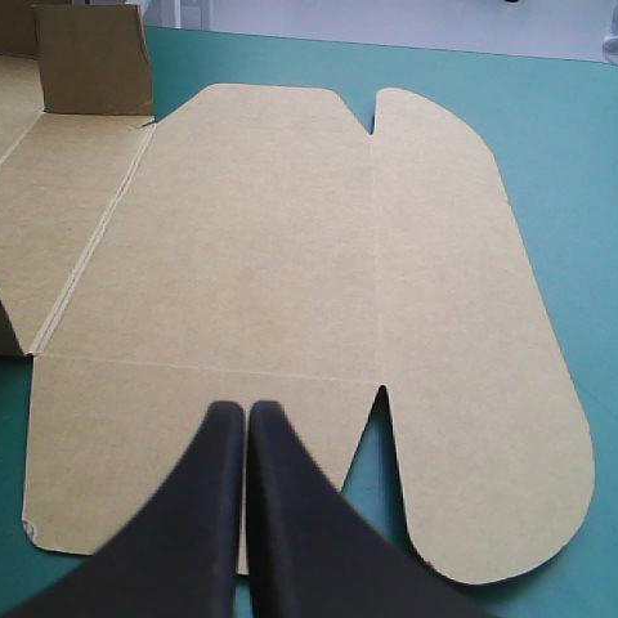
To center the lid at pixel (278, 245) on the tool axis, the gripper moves 2.5 centimetres to the right and 5.4 centimetres down.
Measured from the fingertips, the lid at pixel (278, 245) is 30.4 centimetres away.
